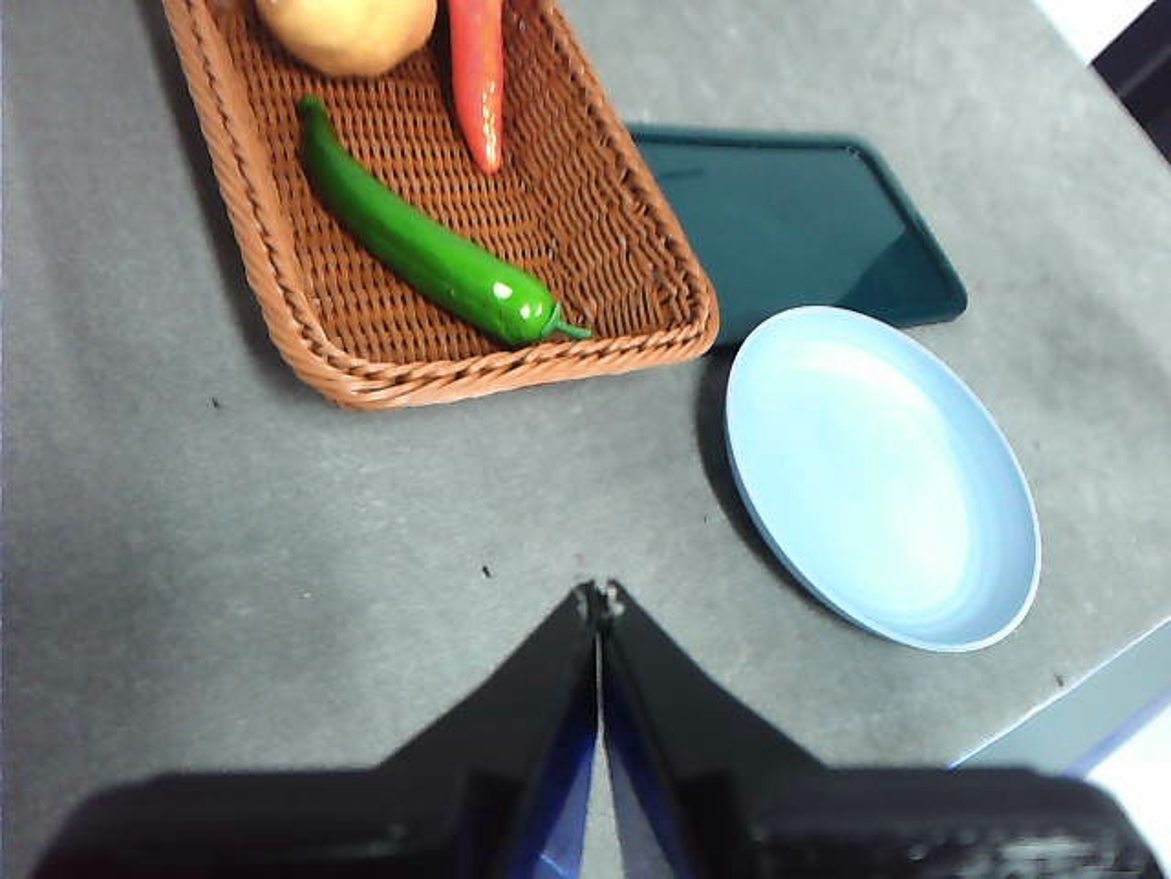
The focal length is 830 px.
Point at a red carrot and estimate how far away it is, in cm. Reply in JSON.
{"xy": [476, 75], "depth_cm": 41.0}
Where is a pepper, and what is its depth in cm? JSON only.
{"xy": [425, 238], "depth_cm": 35.0}
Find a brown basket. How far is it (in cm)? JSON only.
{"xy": [273, 273], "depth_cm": 28.8}
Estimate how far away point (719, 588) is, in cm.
37.9
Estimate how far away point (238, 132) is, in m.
0.308
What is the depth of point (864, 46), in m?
0.713
